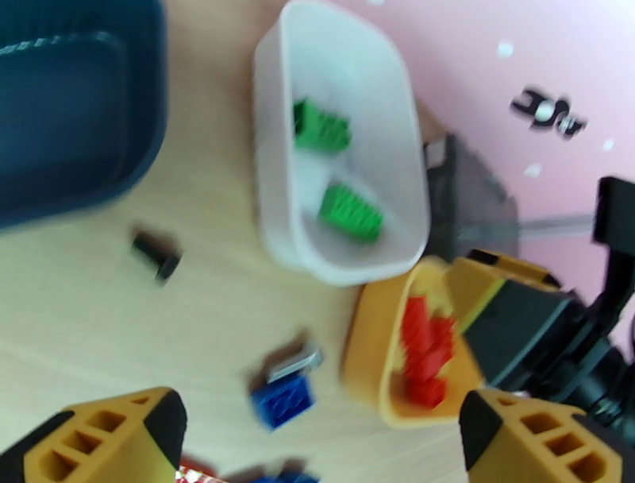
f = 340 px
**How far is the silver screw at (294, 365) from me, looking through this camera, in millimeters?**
Approximately 261 millimeters.

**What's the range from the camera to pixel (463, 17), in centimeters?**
28.9 centimeters or so.

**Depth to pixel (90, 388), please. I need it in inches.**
I'd estimate 6.6 inches.

